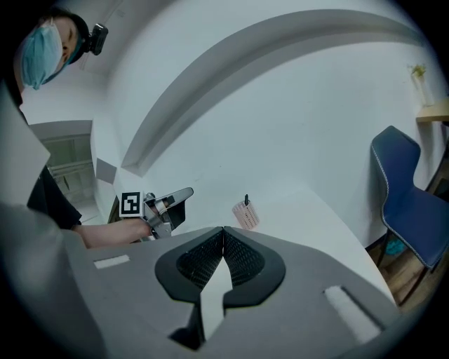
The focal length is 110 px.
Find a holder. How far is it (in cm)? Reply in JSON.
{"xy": [245, 217], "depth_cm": 39.7}
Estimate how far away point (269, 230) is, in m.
0.387
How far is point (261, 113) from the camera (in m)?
0.417
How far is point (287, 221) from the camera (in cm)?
37.9
